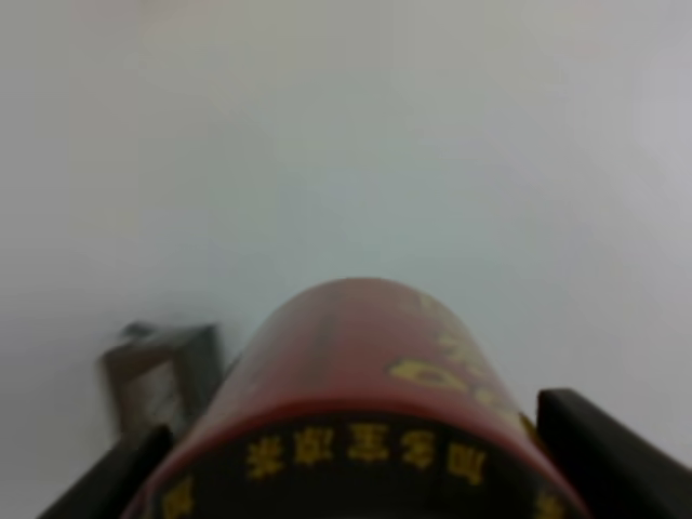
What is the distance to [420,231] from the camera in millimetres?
324

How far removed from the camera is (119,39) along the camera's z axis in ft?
1.08

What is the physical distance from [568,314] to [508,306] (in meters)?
0.03

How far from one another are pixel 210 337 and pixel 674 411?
22.6 cm

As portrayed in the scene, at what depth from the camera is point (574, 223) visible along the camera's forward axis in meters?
0.32

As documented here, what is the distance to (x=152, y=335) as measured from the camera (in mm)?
339

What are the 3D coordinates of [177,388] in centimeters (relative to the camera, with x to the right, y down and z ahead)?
(-6.8, 4.9, 25.7)

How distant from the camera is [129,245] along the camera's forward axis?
33.8 centimetres

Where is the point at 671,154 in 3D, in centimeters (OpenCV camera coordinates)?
(15.0, -5.1, 31.1)

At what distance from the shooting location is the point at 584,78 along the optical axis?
0.31m

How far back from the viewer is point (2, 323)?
1.139 ft

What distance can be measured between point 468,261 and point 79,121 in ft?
0.68

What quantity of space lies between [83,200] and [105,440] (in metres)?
0.13

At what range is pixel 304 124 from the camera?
325 mm

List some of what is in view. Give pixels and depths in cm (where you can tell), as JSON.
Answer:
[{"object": "can", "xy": [357, 411]}, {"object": "blurred box", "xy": [163, 373], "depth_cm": 25.4}]
